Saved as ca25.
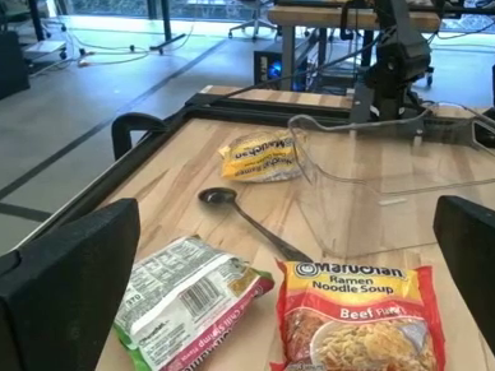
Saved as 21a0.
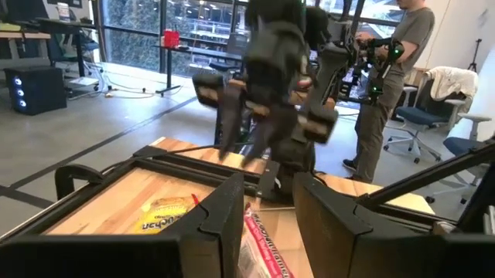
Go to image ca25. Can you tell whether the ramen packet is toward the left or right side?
Right.

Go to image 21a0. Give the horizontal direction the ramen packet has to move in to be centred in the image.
Right.

